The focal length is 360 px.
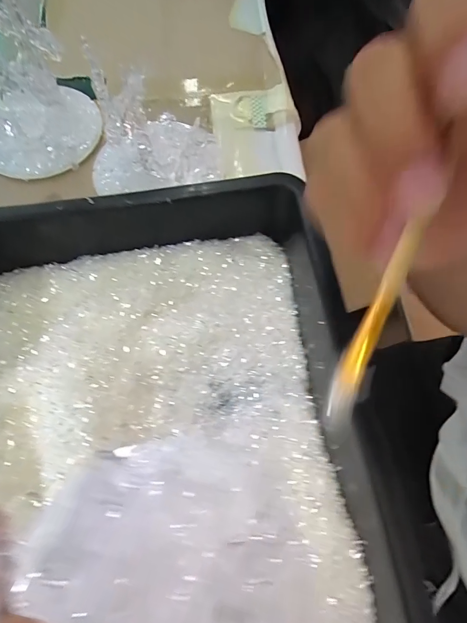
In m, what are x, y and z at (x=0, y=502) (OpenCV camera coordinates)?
(-0.152, 0.124, 0.233)

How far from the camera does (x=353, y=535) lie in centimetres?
20.8

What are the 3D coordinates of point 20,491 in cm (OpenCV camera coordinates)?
(-14.3, 12.1, 24.1)

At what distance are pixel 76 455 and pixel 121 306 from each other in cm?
10.7

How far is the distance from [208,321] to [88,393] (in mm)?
99

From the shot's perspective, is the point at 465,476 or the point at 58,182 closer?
the point at 465,476

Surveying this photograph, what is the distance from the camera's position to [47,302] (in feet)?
0.90

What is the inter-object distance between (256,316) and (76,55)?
26.00 inches

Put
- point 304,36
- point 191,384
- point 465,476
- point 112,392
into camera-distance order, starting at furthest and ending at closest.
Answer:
point 304,36 → point 465,476 → point 191,384 → point 112,392

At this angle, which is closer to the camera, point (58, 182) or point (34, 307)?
point (34, 307)

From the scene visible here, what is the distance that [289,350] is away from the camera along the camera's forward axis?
27.1 centimetres

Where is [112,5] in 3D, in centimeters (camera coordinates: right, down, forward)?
(-18.5, -46.7, 54.7)

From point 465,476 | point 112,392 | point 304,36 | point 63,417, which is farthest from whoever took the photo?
point 304,36

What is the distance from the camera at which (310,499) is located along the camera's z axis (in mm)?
224

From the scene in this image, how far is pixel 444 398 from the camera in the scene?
37.0cm

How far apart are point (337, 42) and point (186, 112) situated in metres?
0.70

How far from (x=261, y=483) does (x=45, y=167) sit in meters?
0.36

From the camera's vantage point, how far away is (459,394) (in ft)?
1.19

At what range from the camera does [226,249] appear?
0.936 feet

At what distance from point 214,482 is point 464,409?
0.27m

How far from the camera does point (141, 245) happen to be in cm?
28.3

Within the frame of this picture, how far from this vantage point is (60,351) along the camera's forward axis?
0.25 m
